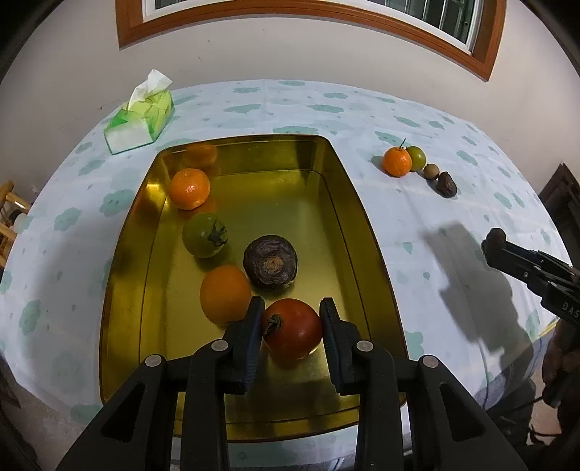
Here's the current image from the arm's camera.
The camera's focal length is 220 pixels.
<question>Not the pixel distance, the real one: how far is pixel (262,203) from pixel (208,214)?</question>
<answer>6.3 centimetres</answer>
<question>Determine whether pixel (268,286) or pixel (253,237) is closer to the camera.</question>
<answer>Pixel (268,286)</answer>
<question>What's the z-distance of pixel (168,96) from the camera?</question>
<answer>30.2 centimetres</answer>
